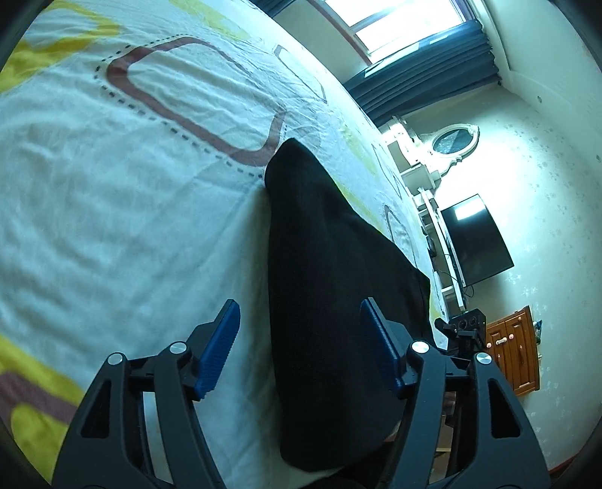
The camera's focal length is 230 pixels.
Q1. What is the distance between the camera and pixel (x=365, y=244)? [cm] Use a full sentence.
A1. The estimated depth of pixel (x=365, y=244) from the camera is 21.3 cm.

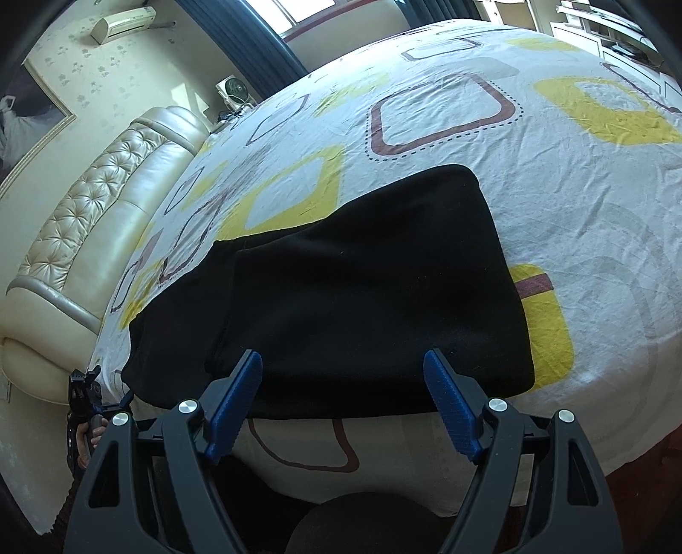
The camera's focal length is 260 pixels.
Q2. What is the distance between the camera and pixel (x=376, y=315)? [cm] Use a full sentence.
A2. The estimated depth of pixel (x=376, y=315) from the camera is 17.5 cm.

